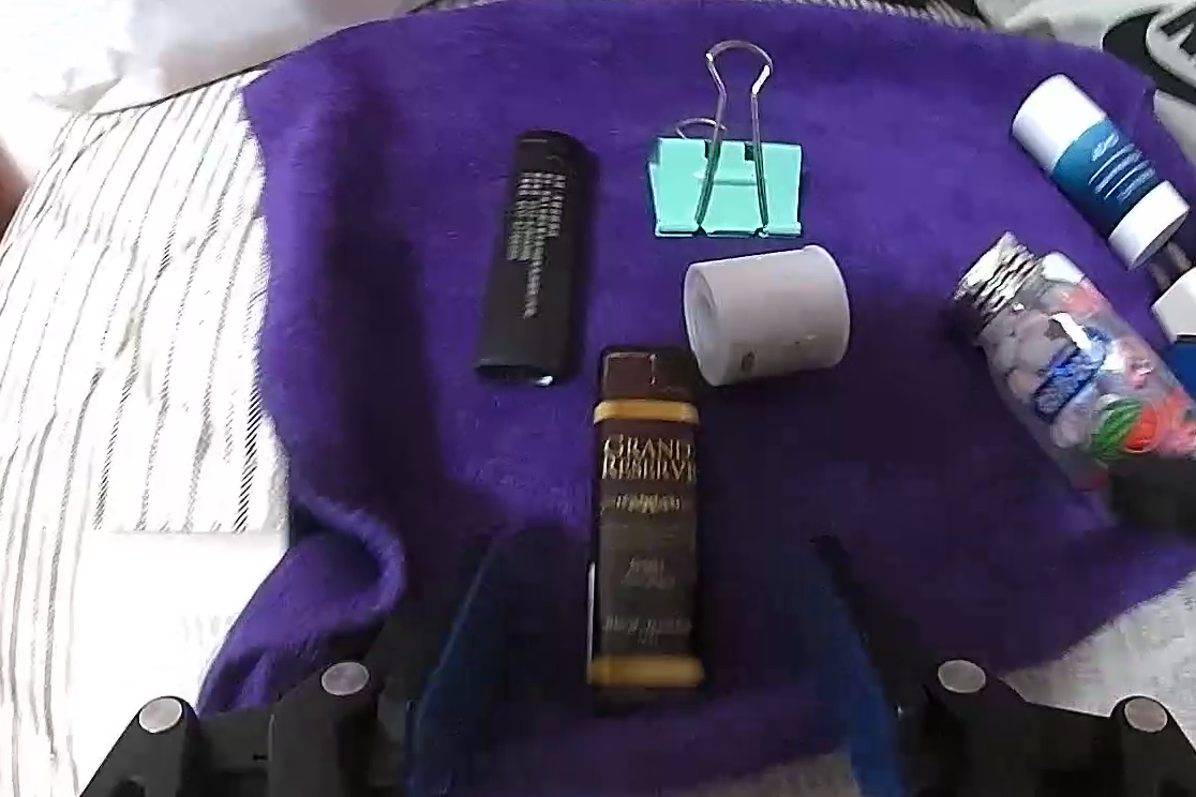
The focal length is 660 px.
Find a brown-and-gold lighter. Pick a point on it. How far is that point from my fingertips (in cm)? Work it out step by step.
Where the fingertips would meet: pixel (652, 554), depth ≈ 13.1 cm
Brown-and-gold lighter: pixel (647, 519), depth ≈ 13.0 cm
Ahead = object depth − fingertip depth = 13.0 − 13.1 = -0.1 cm
Right of the fingertips ≈ -0.1 cm
Down from the fingertips ≈ -0.8 cm
Straight-line distance = √(ahead² + right² + down²) = √((-0.1)² + (-0.1)² + (-0.8)²) = 0.8 cm
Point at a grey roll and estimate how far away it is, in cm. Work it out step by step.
Location: (767, 315)
Edge pixels: (758, 254), (777, 376)
Size in the image = √((777 − 758)² + (376 − 254)²) = 123 px
Physical size ≈ 2.8 cm
Depth = focal length × physical size ÷ size in the image = 660 × 2.8 ÷ 123 = 15.0 cm
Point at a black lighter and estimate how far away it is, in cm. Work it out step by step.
Location: (535, 261)
Edge pixels: (496, 251), (580, 262)
Size in the image = √((580 − 496)² + (262 − 251)²) = 85 px
Physical size ≈ 2.1 cm
Depth = focal length × physical size ÷ size in the image = 660 × 2.1 ÷ 85 = 16.3 cm
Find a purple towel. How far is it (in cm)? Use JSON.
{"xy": [888, 90], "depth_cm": 21.9}
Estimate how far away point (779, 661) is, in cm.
12.8
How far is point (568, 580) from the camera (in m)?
0.132
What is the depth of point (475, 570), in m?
0.100
